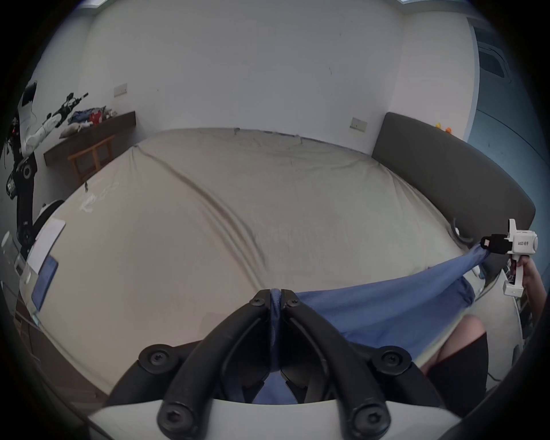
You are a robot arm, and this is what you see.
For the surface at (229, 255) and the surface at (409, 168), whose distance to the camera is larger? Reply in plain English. The surface at (409, 168) is deeper.
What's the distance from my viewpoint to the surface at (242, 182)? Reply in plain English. It's 501 mm away.
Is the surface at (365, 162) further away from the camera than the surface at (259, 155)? Yes.
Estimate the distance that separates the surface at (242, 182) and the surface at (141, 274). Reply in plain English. 381 mm or so.
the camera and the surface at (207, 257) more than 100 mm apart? Yes.
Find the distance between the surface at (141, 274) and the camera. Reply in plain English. The surface at (141, 274) sits about 219 mm away.
